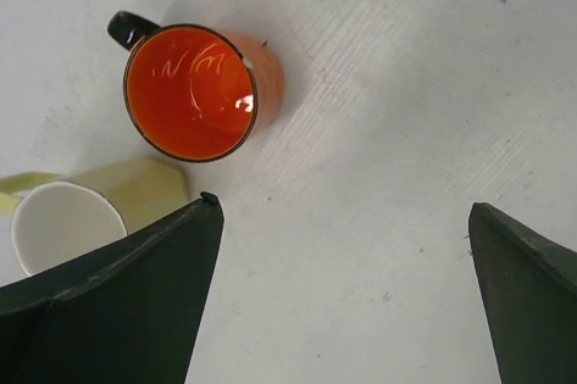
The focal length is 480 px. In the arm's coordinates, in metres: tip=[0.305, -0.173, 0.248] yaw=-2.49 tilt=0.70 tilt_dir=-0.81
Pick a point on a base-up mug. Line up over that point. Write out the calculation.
Base-up mug: at (64, 217)
Spot straight below the gripper: (386, 122)
Error right in the image ≈ -0.207 m
Error up in the image ≈ -0.054 m
Image right, in the arm's axes = (cos(yaw), sin(yaw)) = (cos(-2.49), sin(-2.49)) = (-0.795, -0.606)
Image up, in the arm's axes = (-sin(yaw), cos(yaw)) = (0.606, -0.795)
Move = error right · image right + error up · image up = -0.207 · (-0.795, -0.606) + (-0.054) · (0.606, -0.795) = (0.132, 0.168) m
Goal = tip + move = (0.305, -0.173) + (0.132, 0.168) = (0.437, -0.005) m
Length of the move = √(0.132² + 0.168²) = 0.214 m
Lined up to begin with (within 0.02 m)? 0.214 ≥ 0.02, so no
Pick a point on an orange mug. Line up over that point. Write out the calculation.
Orange mug: at (203, 87)
Spot straight below the gripper: (386, 122)
Error right in the image ≈ -0.144 m
Error up in the image ≈ 0.027 m
Image right, in the arm's axes = (cos(yaw), sin(yaw)) = (cos(-2.49), sin(-2.49)) = (-0.795, -0.606)
Image up, in the arm's axes = (-sin(yaw), cos(yaw)) = (0.606, -0.795)
Move = error right · image right + error up · image up = -0.144 · (-0.795, -0.606) + 0.027 · (0.606, -0.795) = (0.131, 0.066) m
Goal = tip + move = (0.305, -0.173) + (0.131, 0.066) = (0.436, -0.107) m
Length of the move = √(0.131² + 0.066²) = 0.147 m
Lined up to begin with (within 0.02 m)? 0.147 ≥ 0.02, so no
